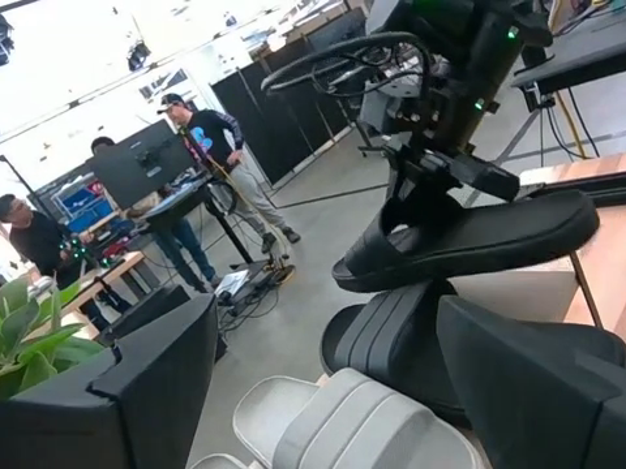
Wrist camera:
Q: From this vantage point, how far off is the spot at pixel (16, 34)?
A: 3.550 meters
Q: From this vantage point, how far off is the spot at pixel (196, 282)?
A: 3.393 meters
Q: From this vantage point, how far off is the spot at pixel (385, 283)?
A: 0.392 meters
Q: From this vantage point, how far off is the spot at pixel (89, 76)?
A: 3.924 meters
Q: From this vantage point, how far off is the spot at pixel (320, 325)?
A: 2.490 meters
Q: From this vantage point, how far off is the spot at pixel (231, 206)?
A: 3.291 meters
